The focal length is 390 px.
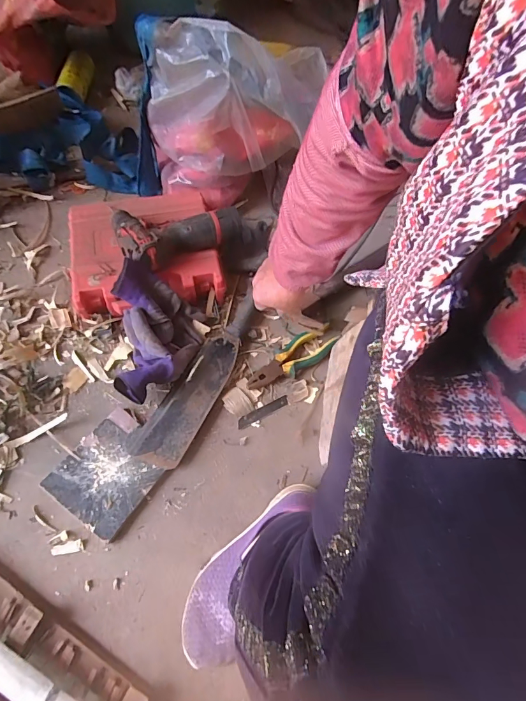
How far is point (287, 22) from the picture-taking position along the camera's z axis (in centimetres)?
131.8

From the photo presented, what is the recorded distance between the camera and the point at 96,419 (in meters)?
0.578

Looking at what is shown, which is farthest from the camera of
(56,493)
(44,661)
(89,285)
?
(89,285)

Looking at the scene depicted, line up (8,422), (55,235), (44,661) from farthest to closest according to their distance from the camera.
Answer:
1. (55,235)
2. (8,422)
3. (44,661)

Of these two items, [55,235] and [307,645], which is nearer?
[307,645]

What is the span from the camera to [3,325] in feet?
2.100

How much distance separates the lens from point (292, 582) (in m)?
0.181

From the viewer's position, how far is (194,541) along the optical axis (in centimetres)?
50.5

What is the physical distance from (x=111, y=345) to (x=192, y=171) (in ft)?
1.219

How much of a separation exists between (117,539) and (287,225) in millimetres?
458

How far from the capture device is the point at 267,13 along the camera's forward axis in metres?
1.318

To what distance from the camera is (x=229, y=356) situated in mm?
648

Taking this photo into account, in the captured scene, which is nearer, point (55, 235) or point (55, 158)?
point (55, 235)

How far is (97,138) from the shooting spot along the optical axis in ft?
3.155

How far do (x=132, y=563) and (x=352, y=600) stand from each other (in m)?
0.435

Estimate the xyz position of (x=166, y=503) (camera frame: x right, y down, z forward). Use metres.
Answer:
(-0.140, 0.221, 0.528)

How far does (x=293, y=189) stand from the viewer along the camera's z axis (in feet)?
1.323

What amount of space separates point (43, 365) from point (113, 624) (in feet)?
1.320

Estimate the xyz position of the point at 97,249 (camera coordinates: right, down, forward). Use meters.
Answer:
(-0.295, -0.174, 0.673)

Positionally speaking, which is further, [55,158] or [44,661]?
[55,158]

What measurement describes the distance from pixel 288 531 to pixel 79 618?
0.401 meters

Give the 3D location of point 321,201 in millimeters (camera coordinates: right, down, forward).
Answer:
(52, -137, 377)

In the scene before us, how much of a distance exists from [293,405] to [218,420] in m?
0.124
